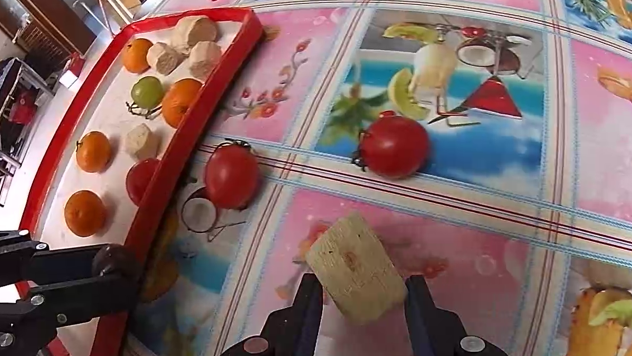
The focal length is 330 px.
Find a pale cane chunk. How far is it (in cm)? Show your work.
Position in the image: (355, 277)
Opposite edges: (326, 228), (386, 312)
Apparent size = √((386 - 326)² + (312 - 228)²) = 103 px
Real size ≈ 3.5 cm
Depth = focal length × real size / apparent size = 330 × 3.5 / 103 = 11.2 cm
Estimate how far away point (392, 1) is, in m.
0.217
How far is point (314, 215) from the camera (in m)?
0.167
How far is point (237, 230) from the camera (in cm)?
17.3
